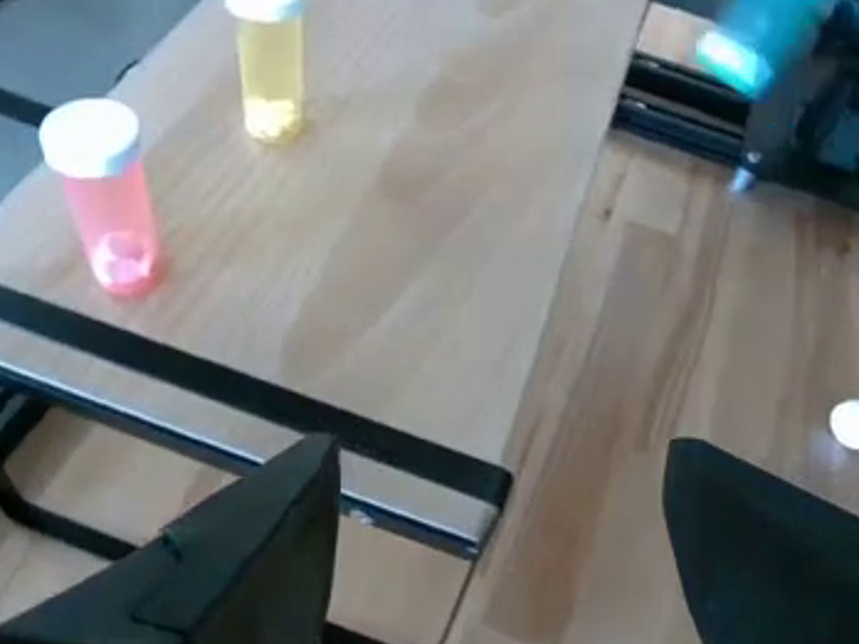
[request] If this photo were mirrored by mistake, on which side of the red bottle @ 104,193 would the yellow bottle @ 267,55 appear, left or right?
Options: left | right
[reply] left
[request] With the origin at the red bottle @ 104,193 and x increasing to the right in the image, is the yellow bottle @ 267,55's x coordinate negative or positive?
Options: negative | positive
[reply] positive
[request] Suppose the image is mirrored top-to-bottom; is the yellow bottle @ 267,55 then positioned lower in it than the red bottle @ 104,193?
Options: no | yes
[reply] yes
